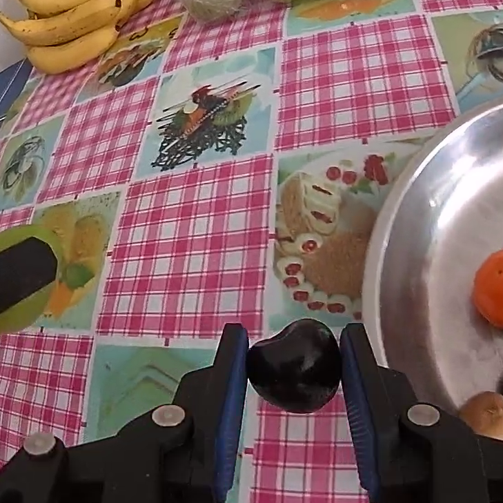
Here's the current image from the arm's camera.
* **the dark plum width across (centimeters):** 3
